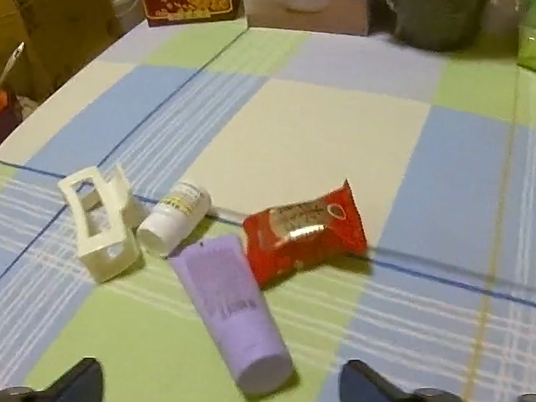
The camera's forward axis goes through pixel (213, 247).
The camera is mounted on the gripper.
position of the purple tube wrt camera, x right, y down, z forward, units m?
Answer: [-0.003, 0.008, 0.257]
